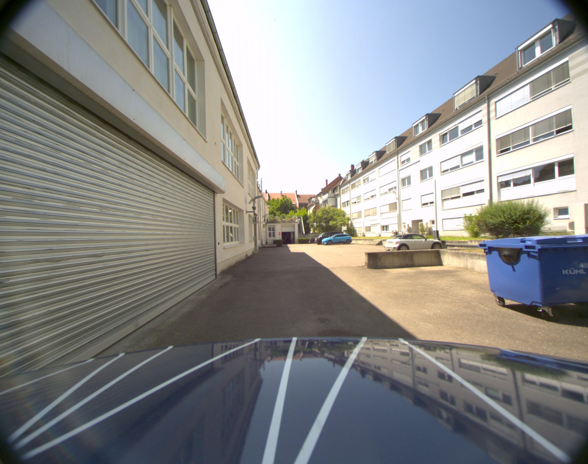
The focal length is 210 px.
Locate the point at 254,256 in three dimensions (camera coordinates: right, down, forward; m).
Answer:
(-3.12, 1.69, 15.94)

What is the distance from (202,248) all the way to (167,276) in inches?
81.6

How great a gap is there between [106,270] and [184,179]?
303 centimetres

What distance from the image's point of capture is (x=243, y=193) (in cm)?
1316

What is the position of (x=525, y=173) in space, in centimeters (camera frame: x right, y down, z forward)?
(1698, -450, 1525)

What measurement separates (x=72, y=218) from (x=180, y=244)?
2.61 meters

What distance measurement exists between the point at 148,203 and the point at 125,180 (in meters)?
0.71

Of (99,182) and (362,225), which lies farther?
(362,225)

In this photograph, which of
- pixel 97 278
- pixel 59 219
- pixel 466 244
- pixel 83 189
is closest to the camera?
pixel 59 219

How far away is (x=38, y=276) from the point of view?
2121 mm

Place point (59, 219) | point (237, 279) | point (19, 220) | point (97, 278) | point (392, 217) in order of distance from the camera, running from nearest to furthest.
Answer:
point (19, 220), point (59, 219), point (97, 278), point (237, 279), point (392, 217)

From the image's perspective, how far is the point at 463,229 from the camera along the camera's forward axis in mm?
20103

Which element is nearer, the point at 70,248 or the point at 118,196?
the point at 70,248

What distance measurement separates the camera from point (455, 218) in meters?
20.9

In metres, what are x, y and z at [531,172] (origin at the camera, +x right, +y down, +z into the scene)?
(17.02, -4.45, 14.88)

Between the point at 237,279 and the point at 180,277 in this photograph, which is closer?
the point at 180,277

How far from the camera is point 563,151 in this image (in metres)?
13.2

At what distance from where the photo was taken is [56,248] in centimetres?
231

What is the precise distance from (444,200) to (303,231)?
29.8m

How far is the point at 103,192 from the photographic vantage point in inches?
116

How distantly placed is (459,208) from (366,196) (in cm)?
1854

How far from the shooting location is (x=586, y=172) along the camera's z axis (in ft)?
40.4

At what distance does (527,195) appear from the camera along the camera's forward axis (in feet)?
49.9
